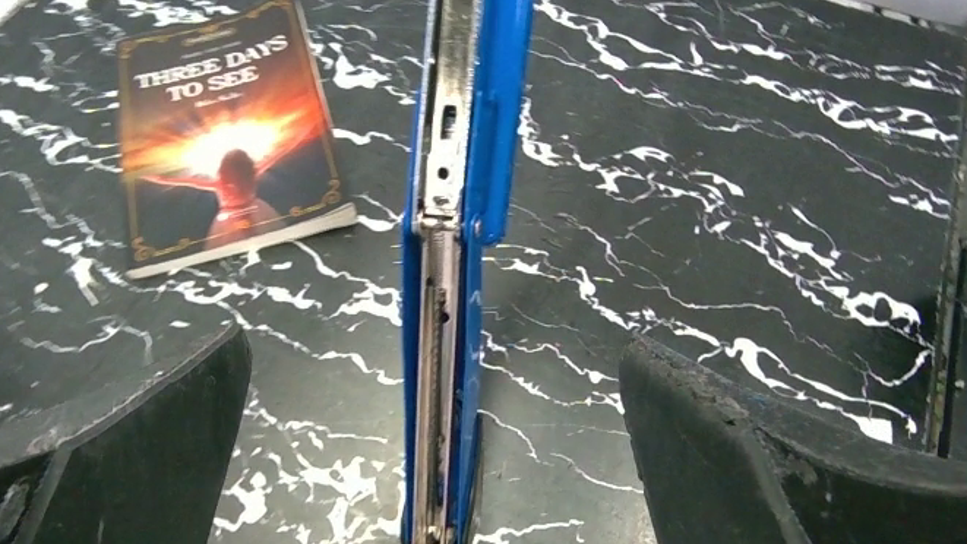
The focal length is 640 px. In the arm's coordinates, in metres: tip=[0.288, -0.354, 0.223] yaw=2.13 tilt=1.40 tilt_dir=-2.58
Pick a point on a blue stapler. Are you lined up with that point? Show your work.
Blue stapler: at (439, 331)
Where the gripper would land if lowered vertically: (430, 430)
Gap right in the image: about 0.002 m
Gap up in the image: about 0.024 m
Image right, in the arm's axes = (cos(yaw), sin(yaw)) = (cos(2.13), sin(2.13)) = (-0.531, 0.848)
Image up, in the arm's axes = (-sin(yaw), cos(yaw)) = (-0.848, -0.531)
Move = gap right * image right + gap up * image up = 0.002 * (-0.531, 0.848) + 0.024 * (-0.848, -0.531) = (-0.021, -0.011) m
New position = tip + move = (0.288, -0.354) + (-0.021, -0.011) = (0.267, -0.365) m
Length of the move = sqrt((-0.021)^2 + (-0.011)^2) = 0.024 m
Lined up (within 0.02 m)? 0.024 >= 0.02, so no
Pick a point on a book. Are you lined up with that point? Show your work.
Book: at (228, 157)
Where the gripper would land if lowered vertically: (430, 430)
Gap right in the image: about -0.138 m
Gap up in the image: about 0.217 m
Image right, in the arm's axes = (cos(yaw), sin(yaw)) = (cos(2.13), sin(2.13)) = (-0.531, 0.848)
Image up, in the arm's axes = (-sin(yaw), cos(yaw)) = (-0.848, -0.531)
Move = gap right * image right + gap up * image up = -0.138 * (-0.531, 0.848) + 0.217 * (-0.848, -0.531) = (-0.111, -0.232) m
New position = tip + move = (0.288, -0.354) + (-0.111, -0.232) = (0.177, -0.586) m
Length of the move = sqrt((-0.111)^2 + (-0.232)^2) = 0.257 m
Lined up (within 0.02 m)? 0.257 >= 0.02, so no
